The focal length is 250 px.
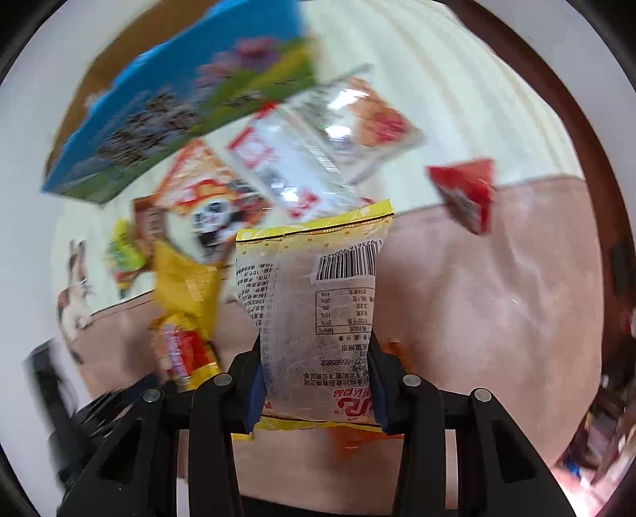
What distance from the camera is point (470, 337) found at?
191 mm

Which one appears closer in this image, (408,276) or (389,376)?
(389,376)

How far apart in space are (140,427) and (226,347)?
0.683 ft

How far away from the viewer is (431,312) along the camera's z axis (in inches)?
7.92

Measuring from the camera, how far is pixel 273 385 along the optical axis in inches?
3.76

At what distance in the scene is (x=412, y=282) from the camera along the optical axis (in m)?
0.200

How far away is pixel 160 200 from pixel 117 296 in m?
0.205

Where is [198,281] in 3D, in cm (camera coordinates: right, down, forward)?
(-12.6, 1.3, 23.9)

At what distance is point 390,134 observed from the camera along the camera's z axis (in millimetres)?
197

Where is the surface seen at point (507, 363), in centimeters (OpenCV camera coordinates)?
(19.1, 9.5, 17.6)

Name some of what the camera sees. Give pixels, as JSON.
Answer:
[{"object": "clear snack bag", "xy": [314, 306]}]

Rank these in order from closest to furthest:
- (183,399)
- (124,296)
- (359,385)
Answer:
(183,399), (359,385), (124,296)

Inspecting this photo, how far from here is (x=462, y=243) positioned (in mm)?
195

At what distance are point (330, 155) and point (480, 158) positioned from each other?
5.72 inches

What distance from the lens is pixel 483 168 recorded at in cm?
16.7

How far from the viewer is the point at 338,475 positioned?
0.700 ft

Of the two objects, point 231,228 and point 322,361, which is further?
point 231,228

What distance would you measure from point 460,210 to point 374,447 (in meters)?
0.255
